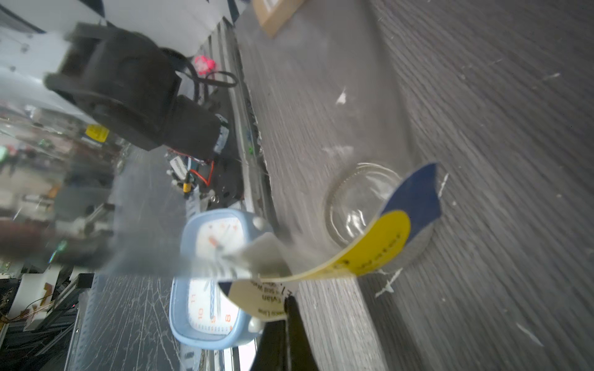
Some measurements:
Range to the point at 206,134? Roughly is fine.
0.26 metres
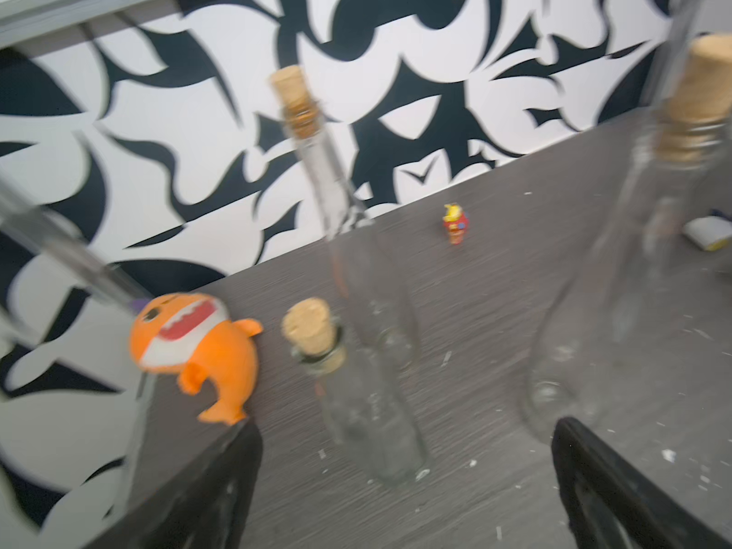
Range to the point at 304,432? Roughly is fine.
0.41 metres
